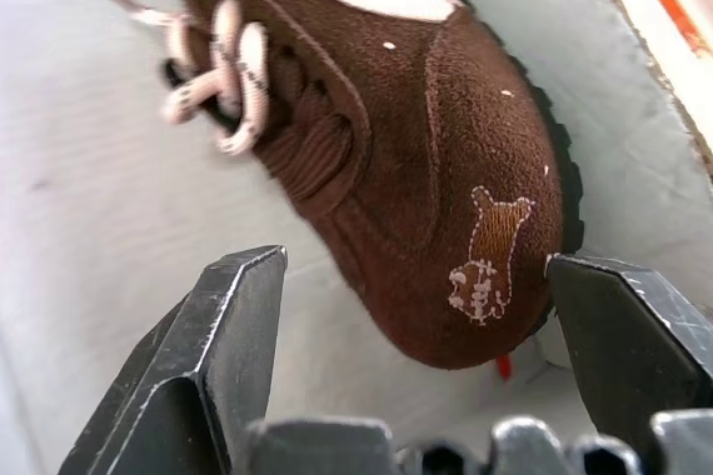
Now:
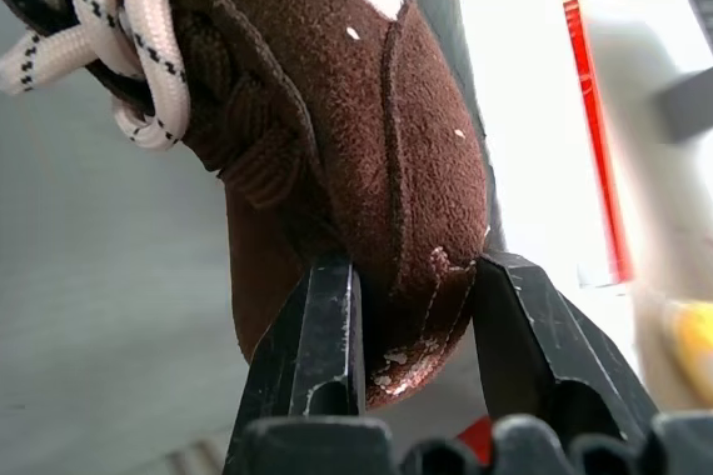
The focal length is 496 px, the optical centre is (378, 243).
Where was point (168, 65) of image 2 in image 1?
moved
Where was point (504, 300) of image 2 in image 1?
on the gripper
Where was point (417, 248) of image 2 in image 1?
moved
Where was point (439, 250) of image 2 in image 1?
moved
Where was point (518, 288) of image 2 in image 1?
on the gripper
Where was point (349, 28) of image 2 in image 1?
moved
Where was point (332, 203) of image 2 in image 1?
moved
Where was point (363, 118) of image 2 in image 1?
moved
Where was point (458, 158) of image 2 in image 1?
moved
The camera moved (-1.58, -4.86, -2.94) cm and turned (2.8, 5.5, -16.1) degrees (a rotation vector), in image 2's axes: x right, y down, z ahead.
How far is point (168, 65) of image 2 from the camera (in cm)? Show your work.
Match in image 1: it moved, so can't triangulate
Estimated depth ~ 8.1 cm
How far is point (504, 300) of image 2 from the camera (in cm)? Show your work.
Match in image 1: it moves with the camera, so can't triangulate
Estimated depth ~ 8.0 cm
